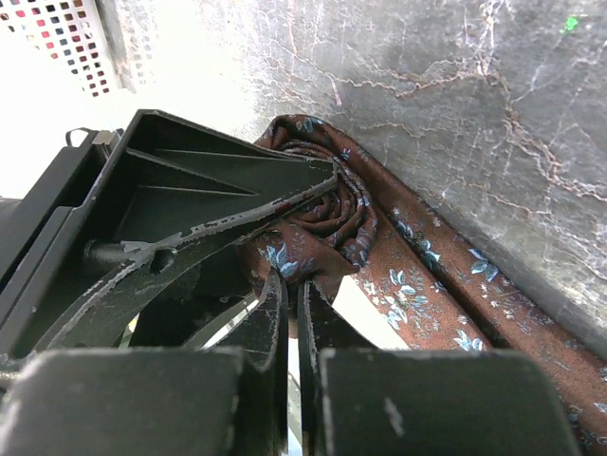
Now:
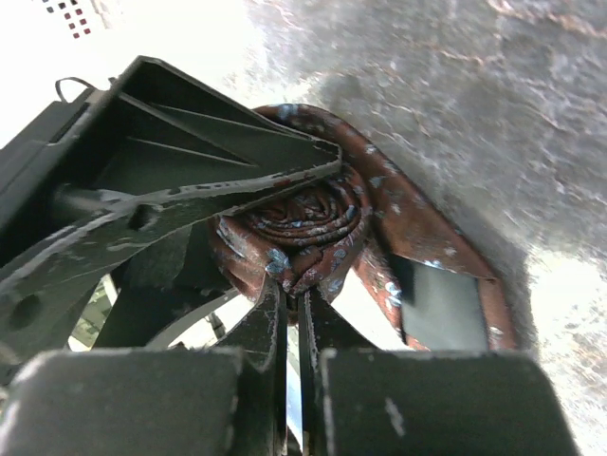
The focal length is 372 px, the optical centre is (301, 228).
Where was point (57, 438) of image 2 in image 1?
on the gripper
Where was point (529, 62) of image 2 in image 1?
[575, 223]
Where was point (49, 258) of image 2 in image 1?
moved
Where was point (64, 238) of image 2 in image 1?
moved
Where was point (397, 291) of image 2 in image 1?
hidden
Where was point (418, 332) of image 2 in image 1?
hidden
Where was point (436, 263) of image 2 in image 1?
hidden
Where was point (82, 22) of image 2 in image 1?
[103, 82]
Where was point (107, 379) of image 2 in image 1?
on the gripper
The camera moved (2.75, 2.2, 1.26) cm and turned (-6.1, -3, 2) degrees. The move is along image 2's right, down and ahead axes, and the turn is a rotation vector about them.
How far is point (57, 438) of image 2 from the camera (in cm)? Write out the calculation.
Match in image 1: it moves with the camera, so can't triangulate
Depth by eye ≈ 3.0 cm
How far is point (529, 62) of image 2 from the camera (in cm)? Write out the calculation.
Match in image 1: (575, 223)
Lens distortion: small
With the camera's turn undone = (575, 223) rotated by (6.1, 3, -2) degrees = (608, 172)
Shift in y = 172 − 62 = 110 px
Pixels from centre = 172 − 228 = -56 px
Depth = (focal length × move down − pixels from centre × move ahead) ÷ shift = (372 × 2.2 − (-56) × 1.26) ÷ 110 = (818.4 − (-70.56)) ÷ 110 = 888.96 ÷ 110 = 8.1 cm
